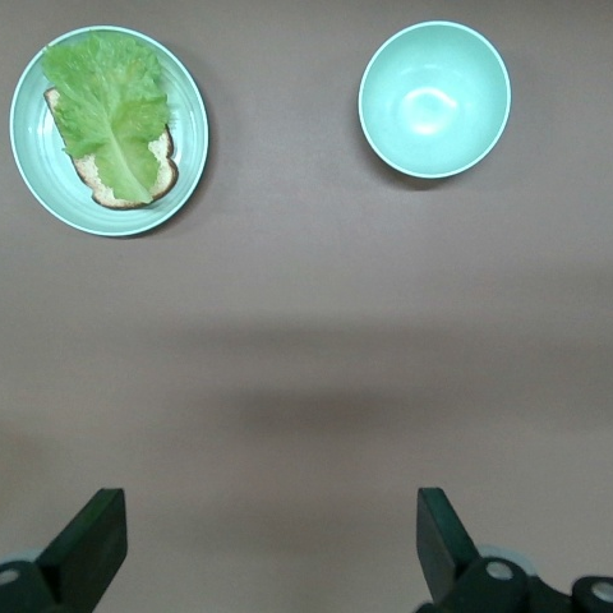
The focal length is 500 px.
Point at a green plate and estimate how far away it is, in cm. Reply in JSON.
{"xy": [46, 166], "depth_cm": 50.7}
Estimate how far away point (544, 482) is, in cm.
55.4
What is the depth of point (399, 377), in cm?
54.1
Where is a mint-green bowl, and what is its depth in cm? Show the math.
Pixel: (434, 88)
Edges: (359, 99), (510, 99)
Size in the image = 510 - 359 = 151 px
Real size ≈ 13.5 cm
Distance = focal length * real size / size in the image = 500 * 13.5 / 151 = 44.7 cm
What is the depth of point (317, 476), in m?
0.564
